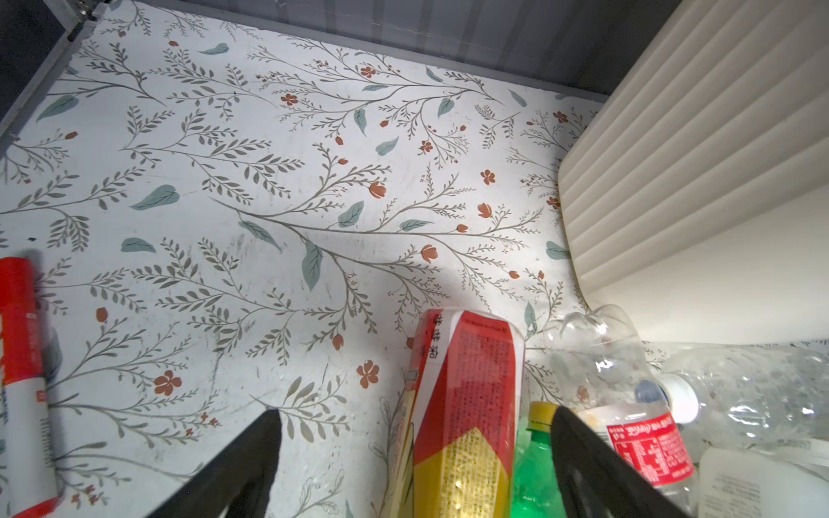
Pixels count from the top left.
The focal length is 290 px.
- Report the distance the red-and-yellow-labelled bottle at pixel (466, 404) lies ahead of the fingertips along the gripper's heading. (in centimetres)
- 4.5 centimetres
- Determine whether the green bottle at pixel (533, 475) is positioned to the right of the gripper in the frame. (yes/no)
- yes
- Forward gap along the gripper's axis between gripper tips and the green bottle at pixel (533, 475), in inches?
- 1.6 inches
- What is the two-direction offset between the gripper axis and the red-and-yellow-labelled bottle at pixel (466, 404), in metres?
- right: 0.029 metres; down: 0.047 metres
